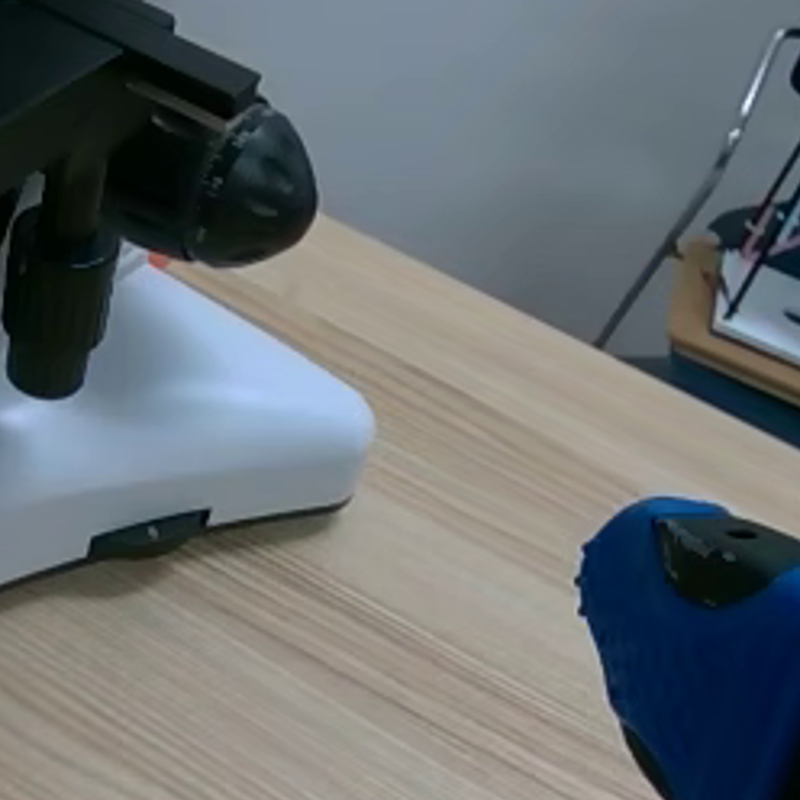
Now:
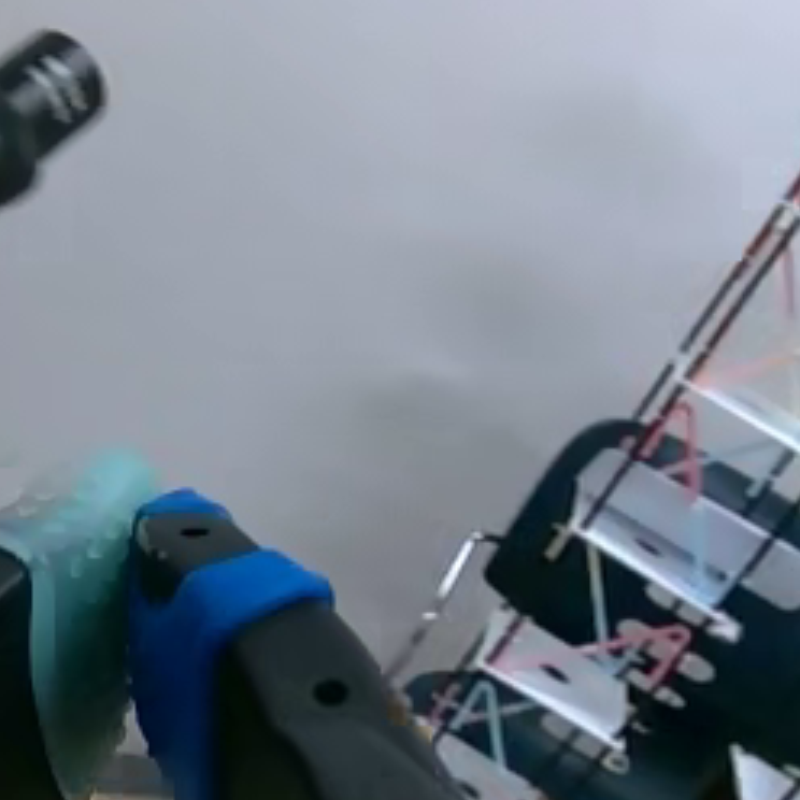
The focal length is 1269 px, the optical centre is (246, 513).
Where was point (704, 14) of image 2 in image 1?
out of view
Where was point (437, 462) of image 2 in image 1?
out of view
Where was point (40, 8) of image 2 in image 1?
out of view
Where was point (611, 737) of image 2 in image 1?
out of view
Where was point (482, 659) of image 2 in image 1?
out of view
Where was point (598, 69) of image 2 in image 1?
out of view
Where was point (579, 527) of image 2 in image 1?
out of view
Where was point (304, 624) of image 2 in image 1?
on the gripper
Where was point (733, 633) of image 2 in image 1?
out of view
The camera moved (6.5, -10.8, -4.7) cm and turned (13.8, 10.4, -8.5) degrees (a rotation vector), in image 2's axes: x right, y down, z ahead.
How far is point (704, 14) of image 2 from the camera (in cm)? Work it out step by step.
In image 1: out of view, so can't triangulate
Estimated depth ≈ 122.6 cm
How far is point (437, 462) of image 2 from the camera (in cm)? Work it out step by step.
In image 1: out of view, so can't triangulate
Estimated depth ≈ 149.0 cm
